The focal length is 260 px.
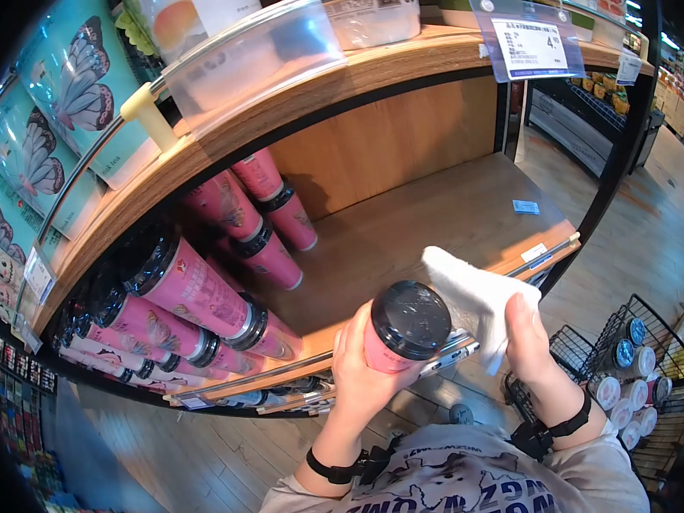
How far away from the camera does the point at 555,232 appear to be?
443 mm

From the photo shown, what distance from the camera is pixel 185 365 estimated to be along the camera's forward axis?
40.0 centimetres

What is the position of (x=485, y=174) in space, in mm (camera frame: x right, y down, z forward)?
(370, -217, 588)

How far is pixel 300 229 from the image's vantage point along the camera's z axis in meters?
0.579

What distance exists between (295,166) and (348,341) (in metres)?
0.405

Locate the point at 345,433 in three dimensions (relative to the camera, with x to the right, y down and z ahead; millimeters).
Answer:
(1, 212, 265)

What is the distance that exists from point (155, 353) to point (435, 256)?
0.439 m

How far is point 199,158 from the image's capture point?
4.40 inches

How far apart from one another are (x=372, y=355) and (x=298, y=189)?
0.426m

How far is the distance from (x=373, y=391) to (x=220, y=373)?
40.0 centimetres

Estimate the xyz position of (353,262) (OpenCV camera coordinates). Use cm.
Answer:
(2.5, 1.4, 56.9)

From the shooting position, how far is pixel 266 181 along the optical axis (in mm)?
438

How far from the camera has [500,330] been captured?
0.200m

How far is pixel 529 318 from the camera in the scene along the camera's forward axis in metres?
0.178

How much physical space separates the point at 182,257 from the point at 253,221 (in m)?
0.200

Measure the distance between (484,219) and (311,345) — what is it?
45.8cm

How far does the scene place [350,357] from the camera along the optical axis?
27.0 cm

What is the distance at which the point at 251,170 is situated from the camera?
0.409 metres
